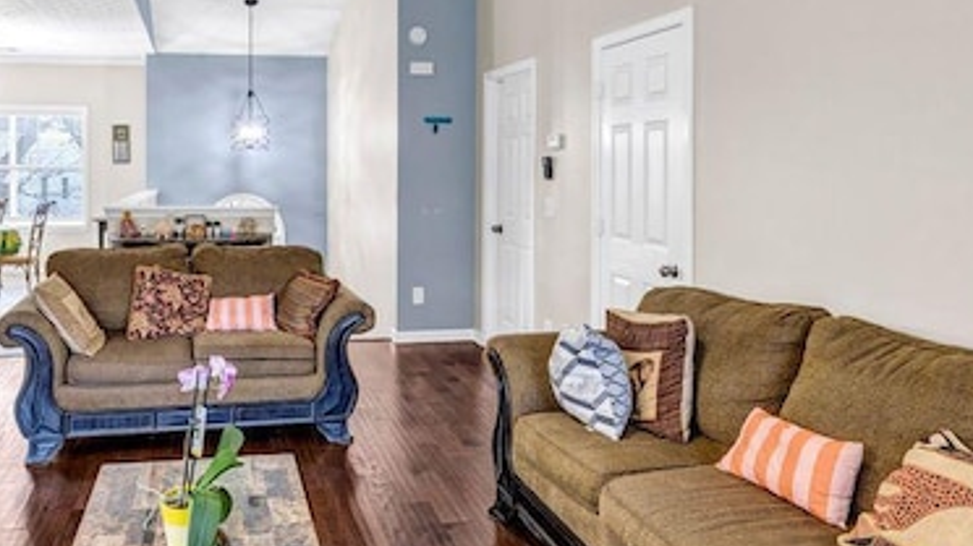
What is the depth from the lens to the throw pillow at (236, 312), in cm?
432.2
